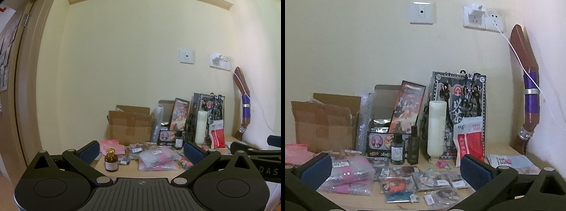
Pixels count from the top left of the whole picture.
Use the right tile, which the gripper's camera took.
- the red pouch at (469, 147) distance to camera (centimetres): 56.9
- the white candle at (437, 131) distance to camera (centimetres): 56.8
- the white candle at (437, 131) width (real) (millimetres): 48
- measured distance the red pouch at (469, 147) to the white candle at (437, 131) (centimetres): 11.3
